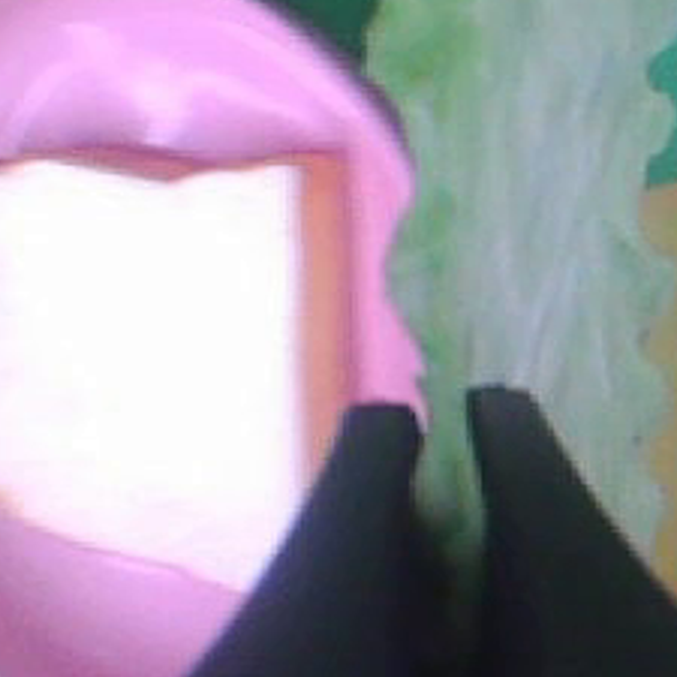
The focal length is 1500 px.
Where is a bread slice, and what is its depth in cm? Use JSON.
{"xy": [124, 320], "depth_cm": 37.9}
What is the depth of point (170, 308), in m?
0.372
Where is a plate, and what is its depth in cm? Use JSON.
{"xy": [64, 49], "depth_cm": 40.7}
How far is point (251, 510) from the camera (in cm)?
36.2
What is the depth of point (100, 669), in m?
0.404
